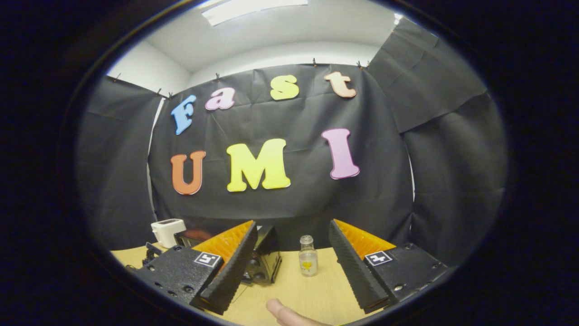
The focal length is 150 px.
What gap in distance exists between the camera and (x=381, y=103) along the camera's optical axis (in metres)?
0.731

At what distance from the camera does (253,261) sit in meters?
0.312

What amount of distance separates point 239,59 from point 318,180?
159.7cm

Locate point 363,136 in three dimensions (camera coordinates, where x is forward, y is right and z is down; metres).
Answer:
(0.740, 0.414, -0.190)

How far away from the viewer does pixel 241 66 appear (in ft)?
3.475

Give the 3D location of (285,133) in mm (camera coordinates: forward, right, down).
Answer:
(795, -29, -207)

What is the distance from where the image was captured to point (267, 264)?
0.334 meters

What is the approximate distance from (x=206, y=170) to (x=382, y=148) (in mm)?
1044

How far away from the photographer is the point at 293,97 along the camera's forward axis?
817mm

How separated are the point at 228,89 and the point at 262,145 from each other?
1.920 feet

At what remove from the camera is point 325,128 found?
77.9cm

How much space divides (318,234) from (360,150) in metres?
0.558

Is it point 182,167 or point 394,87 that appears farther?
point 182,167

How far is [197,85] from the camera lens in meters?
0.873

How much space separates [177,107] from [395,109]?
1.586m

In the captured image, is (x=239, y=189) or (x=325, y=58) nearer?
(x=239, y=189)

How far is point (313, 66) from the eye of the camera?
84.6cm

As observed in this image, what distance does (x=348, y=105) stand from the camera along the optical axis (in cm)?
77.9

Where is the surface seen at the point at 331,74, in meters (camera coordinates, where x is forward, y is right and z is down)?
(0.818, 0.289, -0.745)

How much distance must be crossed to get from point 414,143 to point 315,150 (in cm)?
58.0

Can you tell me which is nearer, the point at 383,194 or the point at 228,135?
the point at 383,194
